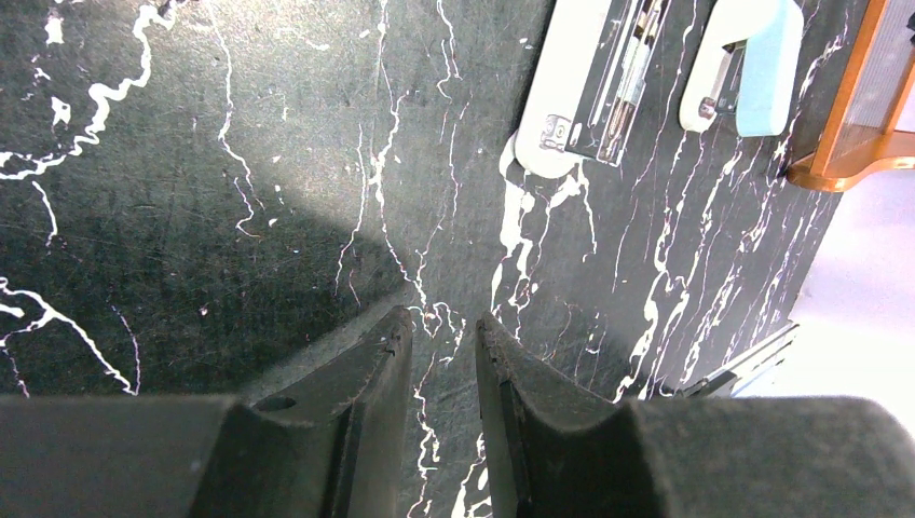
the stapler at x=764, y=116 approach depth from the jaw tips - 10.0 cm
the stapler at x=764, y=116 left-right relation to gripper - right
